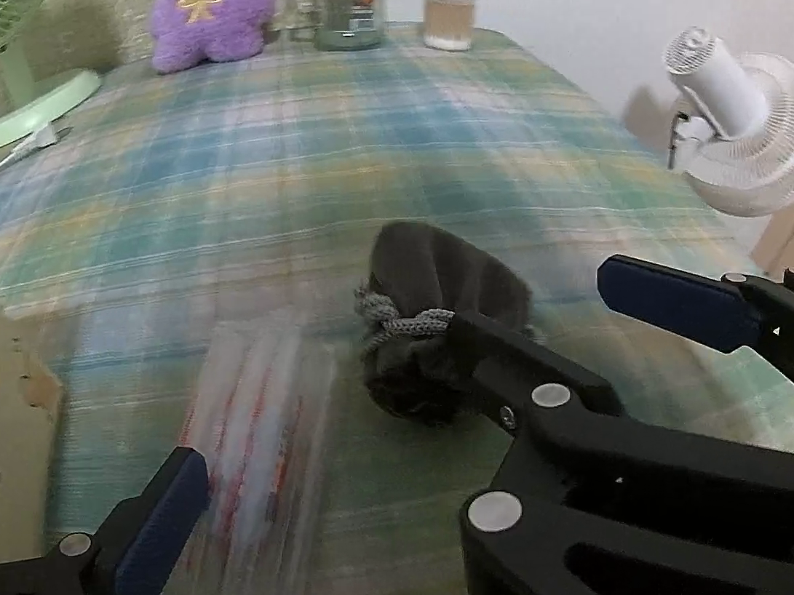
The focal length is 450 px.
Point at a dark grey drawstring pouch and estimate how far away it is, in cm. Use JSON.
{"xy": [435, 303], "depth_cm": 12.4}
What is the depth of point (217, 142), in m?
0.265
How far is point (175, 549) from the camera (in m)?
0.084
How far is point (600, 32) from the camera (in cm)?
48.7
